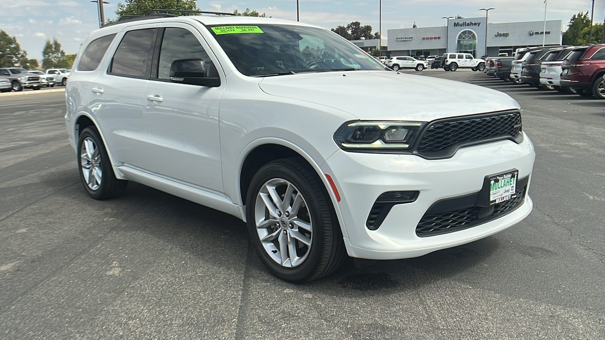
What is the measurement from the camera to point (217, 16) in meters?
4.51

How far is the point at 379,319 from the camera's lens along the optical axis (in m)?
2.79

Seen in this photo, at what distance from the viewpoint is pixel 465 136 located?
3027 mm

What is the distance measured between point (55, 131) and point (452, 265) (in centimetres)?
1123

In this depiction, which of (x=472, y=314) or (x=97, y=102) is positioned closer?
(x=472, y=314)

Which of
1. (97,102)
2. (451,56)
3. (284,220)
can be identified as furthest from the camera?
(451,56)

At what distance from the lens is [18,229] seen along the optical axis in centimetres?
461

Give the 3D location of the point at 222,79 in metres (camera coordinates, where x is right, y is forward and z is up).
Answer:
(-0.60, 3.69, 0.67)

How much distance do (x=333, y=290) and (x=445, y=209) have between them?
0.88 metres

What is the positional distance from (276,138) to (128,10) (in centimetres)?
4786

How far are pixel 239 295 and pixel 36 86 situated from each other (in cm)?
4654

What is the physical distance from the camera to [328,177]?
9.45 feet

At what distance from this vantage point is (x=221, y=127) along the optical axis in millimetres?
3600

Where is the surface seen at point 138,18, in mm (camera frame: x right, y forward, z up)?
(-1685, 5113, 1565)

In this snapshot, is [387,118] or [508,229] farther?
[508,229]

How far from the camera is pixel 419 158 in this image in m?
2.81

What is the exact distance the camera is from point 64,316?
292 centimetres

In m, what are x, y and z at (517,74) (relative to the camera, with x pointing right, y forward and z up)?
(10.08, 23.23, 4.47)

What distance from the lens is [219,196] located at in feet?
12.5

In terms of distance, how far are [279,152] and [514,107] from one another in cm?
165

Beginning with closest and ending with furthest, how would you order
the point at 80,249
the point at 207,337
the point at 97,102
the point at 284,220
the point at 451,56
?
the point at 207,337 → the point at 284,220 → the point at 80,249 → the point at 97,102 → the point at 451,56

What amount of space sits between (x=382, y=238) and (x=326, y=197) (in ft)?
1.34
